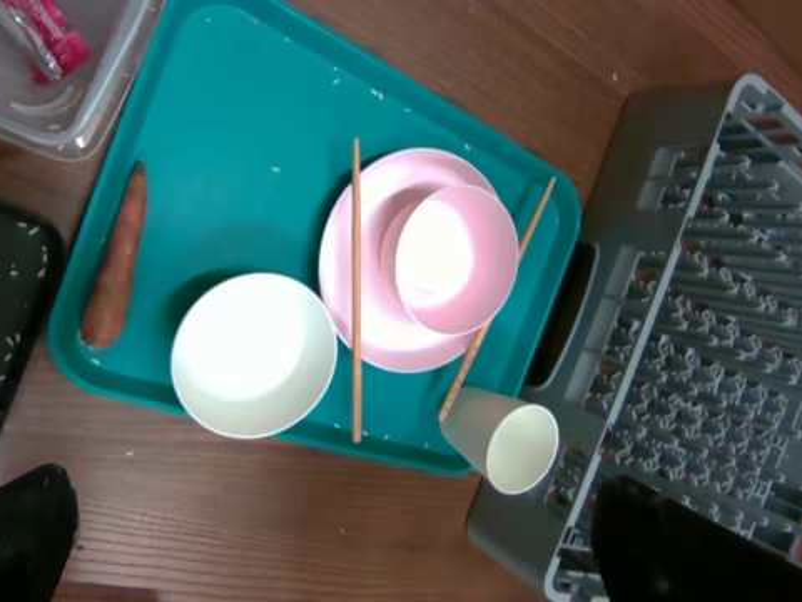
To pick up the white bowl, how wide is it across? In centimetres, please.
11.8 cm
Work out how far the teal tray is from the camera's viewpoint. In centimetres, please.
39.5 cm
